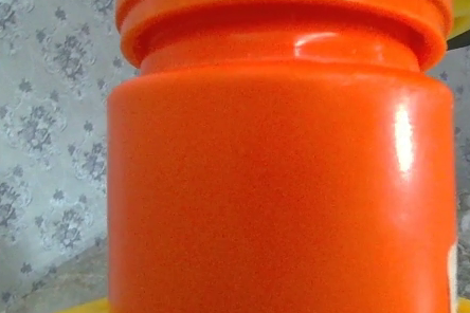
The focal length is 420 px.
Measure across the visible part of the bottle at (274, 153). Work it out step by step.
Real span ~ 4.7 cm
Edge pixels: (108, 153), (454, 153)
Span in pixels = 454 - 108 = 346 px
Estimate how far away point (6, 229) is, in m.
0.438
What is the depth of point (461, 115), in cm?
64.0
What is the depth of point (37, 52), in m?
0.435
